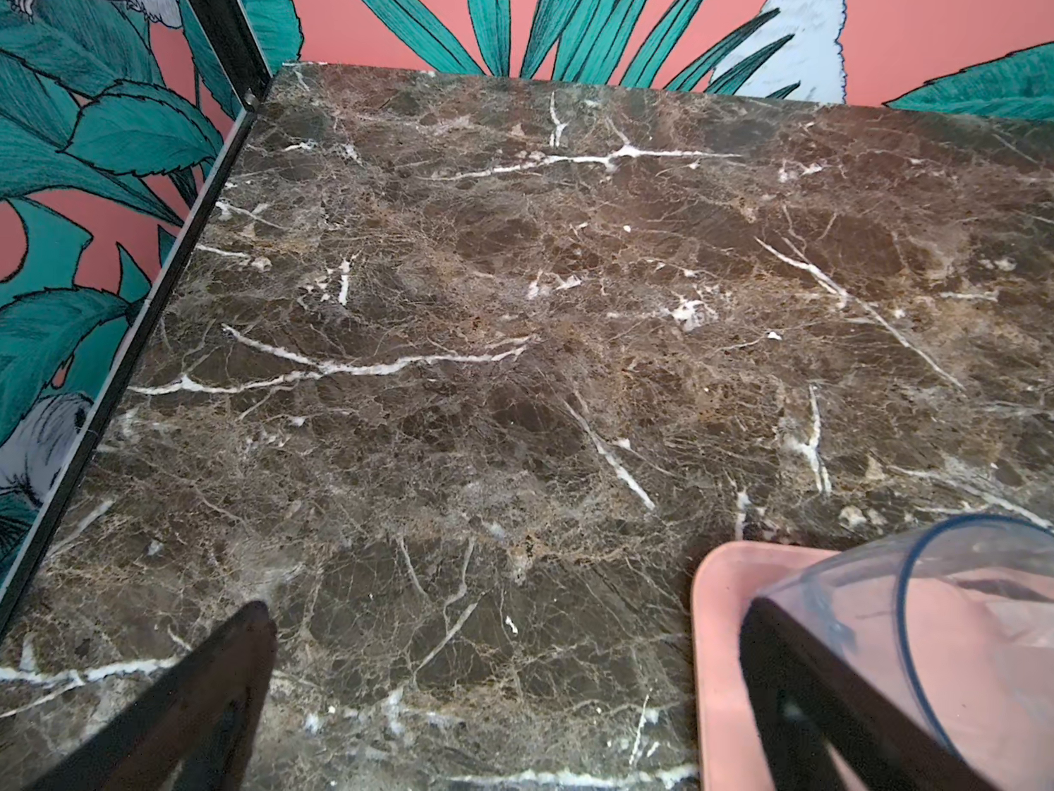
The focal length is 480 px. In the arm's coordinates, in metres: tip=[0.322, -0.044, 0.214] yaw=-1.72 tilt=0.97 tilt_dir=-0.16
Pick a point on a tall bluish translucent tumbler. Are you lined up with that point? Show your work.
Tall bluish translucent tumbler: at (1003, 686)
Spot straight below the gripper: (493, 635)
Offset right in the image ≈ 0.195 m
Offset up in the image ≈ -0.018 m
Image right, in the arm's axes = (cos(yaw), sin(yaw)) = (cos(-1.72), sin(-1.72)) = (-0.149, -0.989)
Image up, in the arm's axes = (-sin(yaw), cos(yaw)) = (0.989, -0.149)
Move = offset right * image right + offset up * image up = 0.195 * (-0.149, -0.989) + (-0.018) * (0.989, -0.149) = (-0.047, -0.190) m
Target = tip + move = (0.322, -0.044) + (-0.047, -0.190) = (0.275, -0.234) m
Length of the move = sqrt((-0.047)^2 + (-0.190)^2) = 0.196 m
Lined up (within 0.02 m)? 0.196 >= 0.02, so no
